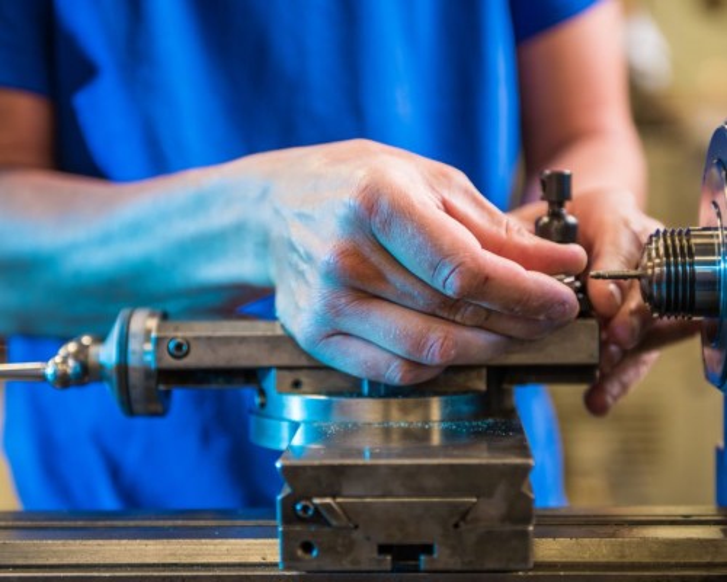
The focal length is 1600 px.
need distance point (149, 440) to the metal shaft located at (679, 272)
(in inches) -> 15 inches.
which one closer to camera, the metal shaft located at (679, 272) or point (149, 440)? -> The metal shaft located at (679, 272).
Check: point (3, 41) nearer than 70 inches to camera? -> Yes.
